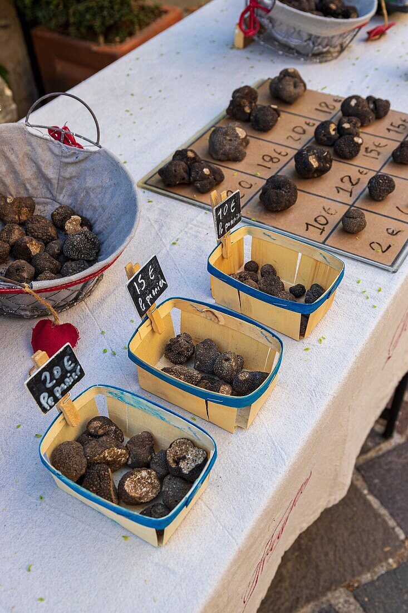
approx. length of the black truffle @ <106, 452>	4.1 cm
object width the wooden berry basket @ <129, 425>	14.5 cm
the pile of black truffle @ <135, 456> size along longest axis	13.2 cm
the wooden clothespin @ <65, 399> major axis length	7.7 cm
